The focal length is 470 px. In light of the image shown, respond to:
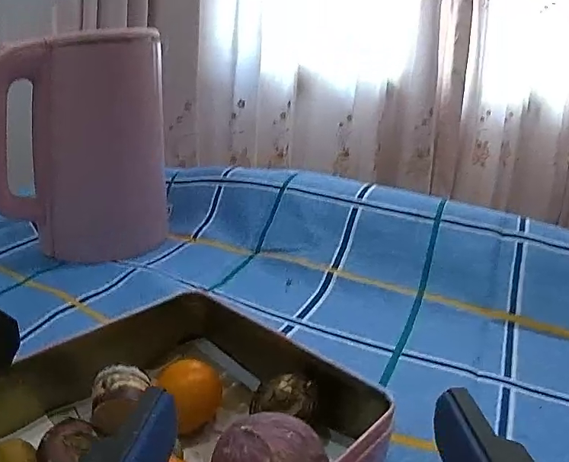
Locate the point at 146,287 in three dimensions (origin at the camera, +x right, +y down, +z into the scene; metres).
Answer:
(-0.113, 0.045, 0.369)

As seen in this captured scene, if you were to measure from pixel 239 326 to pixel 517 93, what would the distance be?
1800mm

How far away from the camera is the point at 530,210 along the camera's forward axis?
191.8 cm

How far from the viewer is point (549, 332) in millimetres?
314

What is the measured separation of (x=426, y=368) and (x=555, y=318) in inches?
5.08

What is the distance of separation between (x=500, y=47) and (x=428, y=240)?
1.475 m

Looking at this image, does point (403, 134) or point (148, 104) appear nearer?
point (148, 104)

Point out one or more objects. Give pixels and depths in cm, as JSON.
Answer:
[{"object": "larger purple round fruit", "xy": [268, 458], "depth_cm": 15.3}]

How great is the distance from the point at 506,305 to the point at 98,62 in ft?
1.296

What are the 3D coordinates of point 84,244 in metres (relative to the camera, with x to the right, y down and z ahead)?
(-0.186, 0.010, 0.409)

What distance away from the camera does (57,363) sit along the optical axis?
0.219 meters

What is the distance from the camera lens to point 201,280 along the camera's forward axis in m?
0.386

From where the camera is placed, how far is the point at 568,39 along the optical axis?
5.606ft

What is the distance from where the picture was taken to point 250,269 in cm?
40.9

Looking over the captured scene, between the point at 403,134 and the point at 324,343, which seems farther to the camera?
the point at 403,134

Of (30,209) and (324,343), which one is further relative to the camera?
(30,209)

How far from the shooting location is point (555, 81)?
5.736ft

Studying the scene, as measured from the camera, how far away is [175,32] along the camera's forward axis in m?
0.971
